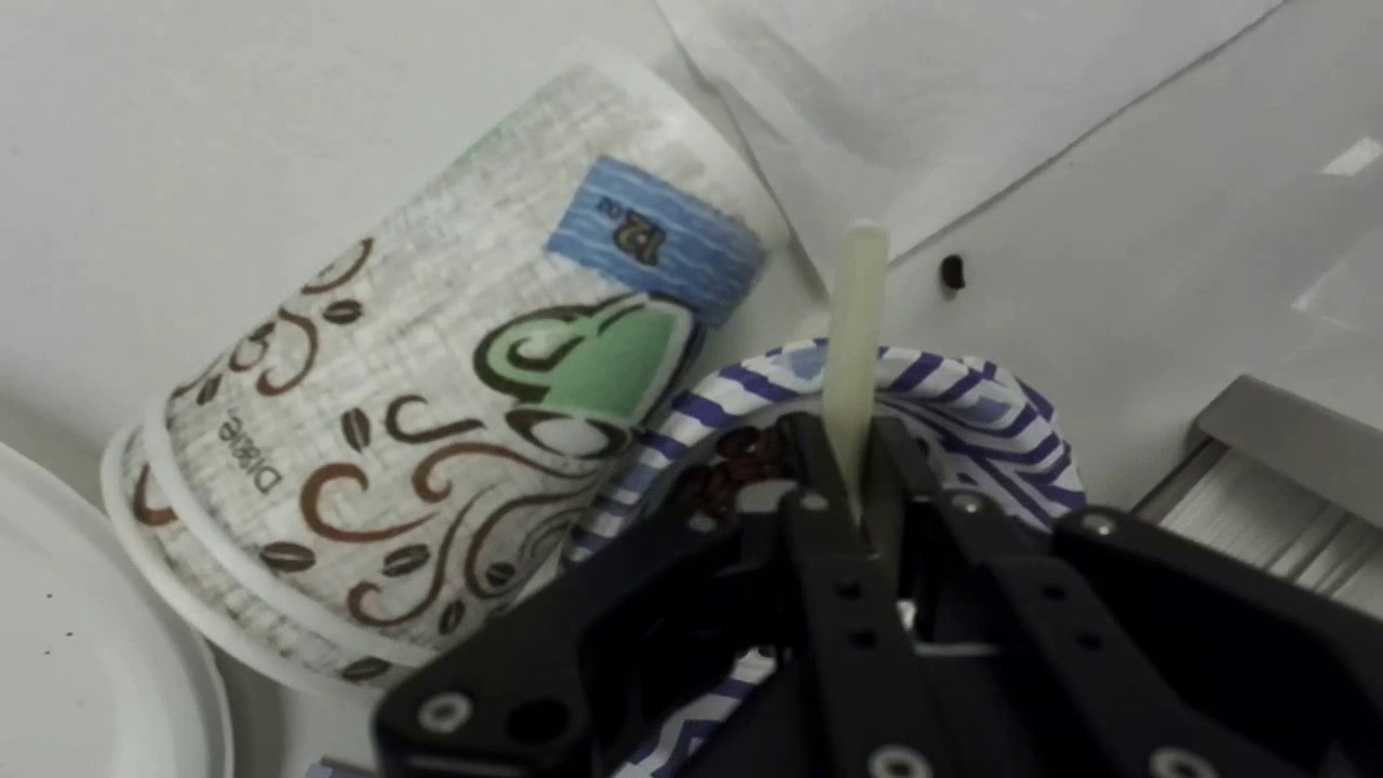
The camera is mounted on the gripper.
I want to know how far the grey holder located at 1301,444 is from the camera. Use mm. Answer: Depth: 237 millimetres.
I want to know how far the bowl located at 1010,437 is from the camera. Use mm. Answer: Depth: 206 millimetres.
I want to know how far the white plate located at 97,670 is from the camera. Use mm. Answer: Depth: 224 millimetres.
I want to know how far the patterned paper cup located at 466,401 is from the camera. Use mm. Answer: Depth: 139 millimetres.
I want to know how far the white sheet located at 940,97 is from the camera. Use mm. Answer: Depth: 209 millimetres.
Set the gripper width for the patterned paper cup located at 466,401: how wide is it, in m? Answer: 0.07 metres wide.
